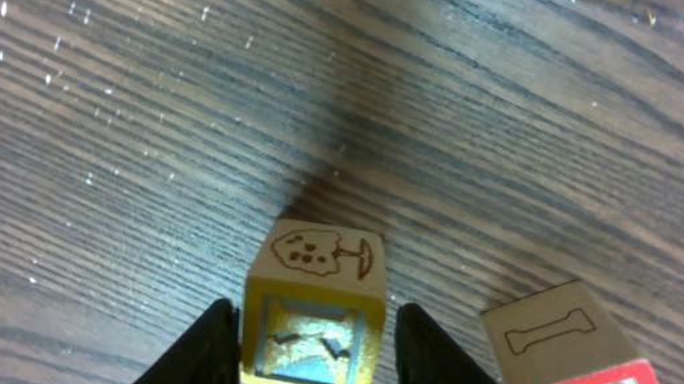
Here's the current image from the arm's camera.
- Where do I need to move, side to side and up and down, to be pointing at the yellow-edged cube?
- 0.2 cm left, 1.2 cm up
